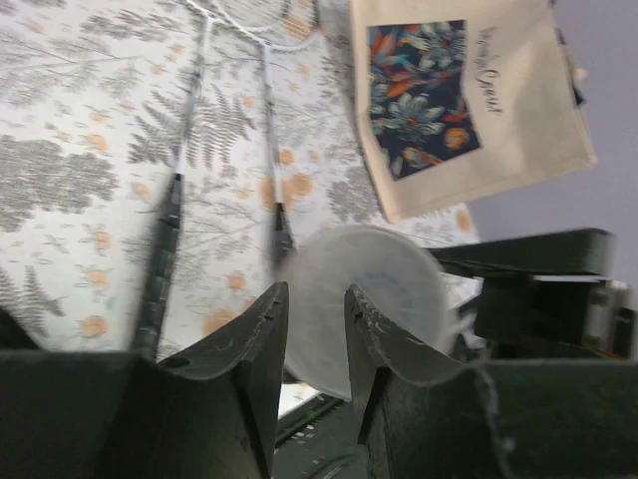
How far is it, along the gripper's heading, from the fingertips to the bag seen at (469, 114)? Give it in centimetres. Answer in a sentence.
Answer: I'd say 33.8 cm.
do i go right to grab the bag?
Answer: yes
